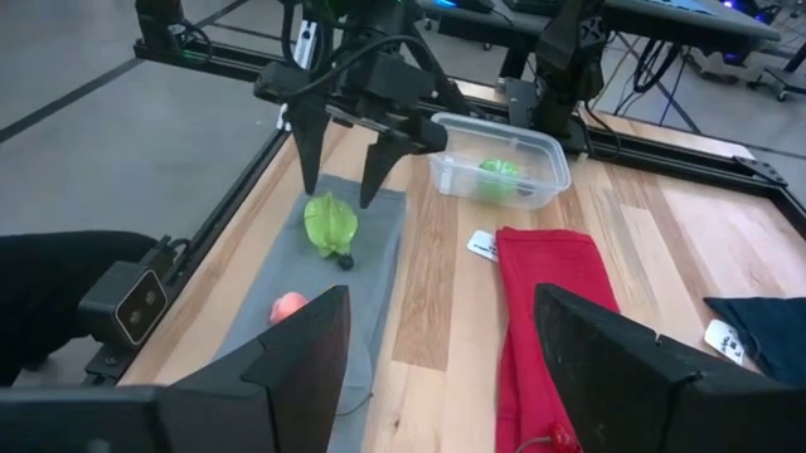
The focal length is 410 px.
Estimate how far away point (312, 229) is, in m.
0.376
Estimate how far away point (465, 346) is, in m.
0.352
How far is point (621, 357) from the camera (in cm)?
7.1
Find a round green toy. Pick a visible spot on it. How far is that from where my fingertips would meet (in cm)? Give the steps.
Where the fingertips would meet: at (443, 298), depth: about 10.9 cm
Round green toy: at (331, 220), depth: about 37.7 cm
Forward = object depth - fingertip depth = 37.7 - 10.9 = 26.8 cm
Right of the fingertips: about -7.7 cm
Down from the fingertips: about -2.6 cm
Total distance = sqrt(forward^2 + right^2 + down^2) = sqrt(26.8^2 + (-7.7)^2 + (-2.6)^2) = 28.0 cm
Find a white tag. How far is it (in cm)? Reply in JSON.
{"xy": [720, 334], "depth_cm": 40.9}
